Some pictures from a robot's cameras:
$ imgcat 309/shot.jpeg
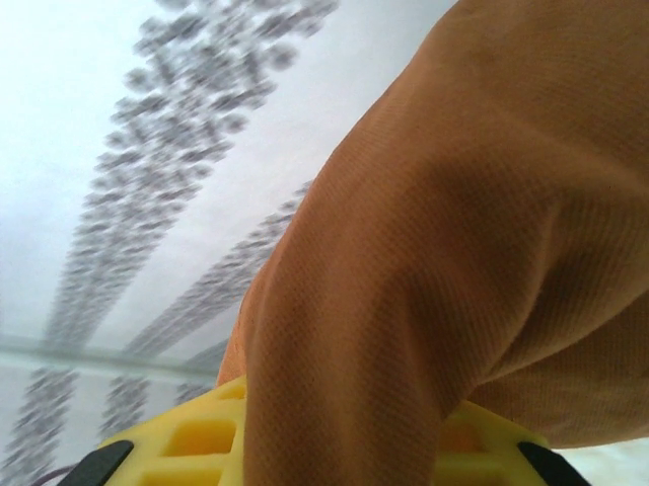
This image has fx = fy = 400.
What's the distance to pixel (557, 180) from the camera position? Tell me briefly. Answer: Measured from the camera, pixel (557, 180) is 2.4 in away.
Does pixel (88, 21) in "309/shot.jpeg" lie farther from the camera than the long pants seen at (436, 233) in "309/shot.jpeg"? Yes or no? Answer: yes
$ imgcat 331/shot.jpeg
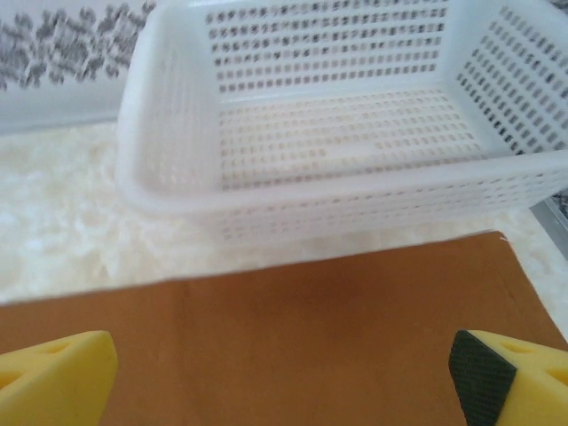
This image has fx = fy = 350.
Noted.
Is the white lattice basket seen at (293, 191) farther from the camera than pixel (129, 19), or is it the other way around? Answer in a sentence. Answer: Given the white lattice basket seen at (293, 191) and pixel (129, 19), the farther one from the lens is pixel (129, 19).
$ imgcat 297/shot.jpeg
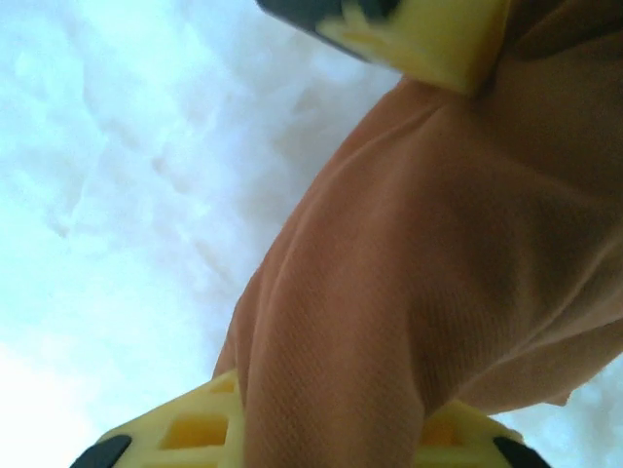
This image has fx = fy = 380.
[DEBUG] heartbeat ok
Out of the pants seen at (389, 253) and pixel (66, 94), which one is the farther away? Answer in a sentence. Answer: Out of the pants seen at (389, 253) and pixel (66, 94), the one further from the camera is pixel (66, 94).
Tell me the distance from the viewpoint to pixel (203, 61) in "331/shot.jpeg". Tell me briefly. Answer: The depth of pixel (203, 61) in "331/shot.jpeg" is 14.2 in.
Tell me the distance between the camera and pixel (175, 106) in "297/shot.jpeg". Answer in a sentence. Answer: The range from the camera to pixel (175, 106) in "297/shot.jpeg" is 6.1 in.
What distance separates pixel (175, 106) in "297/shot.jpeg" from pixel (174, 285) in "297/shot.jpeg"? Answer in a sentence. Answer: Between pixel (175, 106) in "297/shot.jpeg" and pixel (174, 285) in "297/shot.jpeg", the distance is 2.9 in.
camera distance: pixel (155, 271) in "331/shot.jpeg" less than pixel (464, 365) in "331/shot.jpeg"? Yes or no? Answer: no
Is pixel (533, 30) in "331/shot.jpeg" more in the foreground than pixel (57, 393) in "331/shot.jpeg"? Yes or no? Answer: no
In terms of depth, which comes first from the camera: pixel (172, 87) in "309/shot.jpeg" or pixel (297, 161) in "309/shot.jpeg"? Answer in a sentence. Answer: Between pixel (297, 161) in "309/shot.jpeg" and pixel (172, 87) in "309/shot.jpeg", the nearer to the camera turns out to be pixel (172, 87) in "309/shot.jpeg".
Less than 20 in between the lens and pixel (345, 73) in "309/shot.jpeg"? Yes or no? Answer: yes
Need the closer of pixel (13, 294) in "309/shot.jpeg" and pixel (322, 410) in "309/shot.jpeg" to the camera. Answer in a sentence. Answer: Between pixel (322, 410) in "309/shot.jpeg" and pixel (13, 294) in "309/shot.jpeg", the nearer to the camera turns out to be pixel (322, 410) in "309/shot.jpeg".
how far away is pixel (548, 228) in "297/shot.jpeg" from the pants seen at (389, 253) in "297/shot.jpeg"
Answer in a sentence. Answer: In the real scene, the pants seen at (389, 253) in "297/shot.jpeg" and pixel (548, 228) in "297/shot.jpeg" are separated by 1.1 in, point to point.
